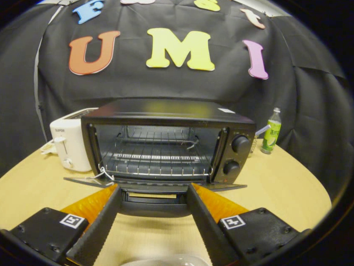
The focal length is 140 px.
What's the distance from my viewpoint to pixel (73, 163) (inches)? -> Roughly 10.8 inches.
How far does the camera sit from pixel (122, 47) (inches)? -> Roughly 20.5 inches.
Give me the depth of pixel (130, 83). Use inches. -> Roughly 23.1 inches.
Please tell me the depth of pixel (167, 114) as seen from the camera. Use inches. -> Roughly 9.1 inches.
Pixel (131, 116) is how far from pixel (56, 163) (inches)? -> Roughly 14.2 inches.
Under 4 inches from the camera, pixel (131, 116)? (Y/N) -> N.
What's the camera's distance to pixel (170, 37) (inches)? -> Roughly 21.7 inches.
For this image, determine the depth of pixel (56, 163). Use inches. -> Roughly 11.9 inches.
